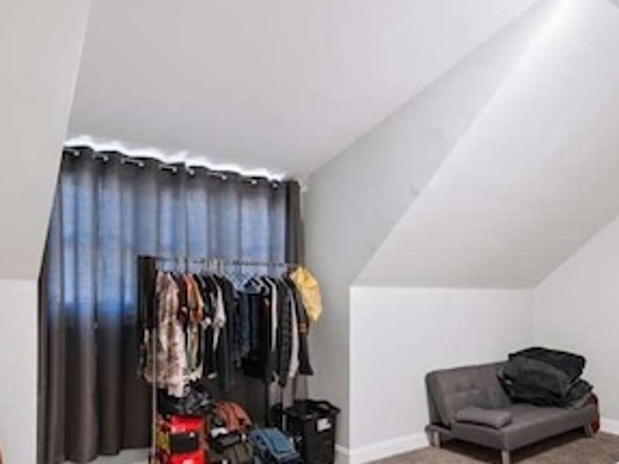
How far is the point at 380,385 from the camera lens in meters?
3.74

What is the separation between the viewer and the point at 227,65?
2616mm

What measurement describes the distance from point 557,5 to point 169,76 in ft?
6.30

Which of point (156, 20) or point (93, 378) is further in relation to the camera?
point (93, 378)

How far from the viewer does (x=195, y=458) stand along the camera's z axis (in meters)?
2.79

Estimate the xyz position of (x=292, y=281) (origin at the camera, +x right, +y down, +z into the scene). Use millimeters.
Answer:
(-129, 397, 3579)

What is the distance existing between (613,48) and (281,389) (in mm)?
3022

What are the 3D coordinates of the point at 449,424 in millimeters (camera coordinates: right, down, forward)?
(1134, 1578, 3786)

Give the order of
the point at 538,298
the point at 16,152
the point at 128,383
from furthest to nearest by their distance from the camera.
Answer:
the point at 538,298 → the point at 128,383 → the point at 16,152

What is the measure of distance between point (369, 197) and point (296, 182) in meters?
0.74

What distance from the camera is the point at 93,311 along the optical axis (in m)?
3.03

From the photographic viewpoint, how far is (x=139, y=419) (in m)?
3.09

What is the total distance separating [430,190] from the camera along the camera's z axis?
318cm

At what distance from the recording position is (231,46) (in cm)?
251

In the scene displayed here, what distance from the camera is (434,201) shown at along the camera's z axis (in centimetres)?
328

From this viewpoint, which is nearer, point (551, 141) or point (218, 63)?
point (218, 63)

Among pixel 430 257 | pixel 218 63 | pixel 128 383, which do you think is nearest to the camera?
pixel 218 63

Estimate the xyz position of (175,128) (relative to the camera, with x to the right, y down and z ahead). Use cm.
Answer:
(-81, -59, 306)

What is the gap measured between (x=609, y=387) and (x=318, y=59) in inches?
157

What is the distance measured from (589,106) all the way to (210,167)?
252cm

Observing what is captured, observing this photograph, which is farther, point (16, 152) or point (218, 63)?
point (218, 63)

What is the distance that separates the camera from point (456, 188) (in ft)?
10.8

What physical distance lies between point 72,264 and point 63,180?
1.66 ft
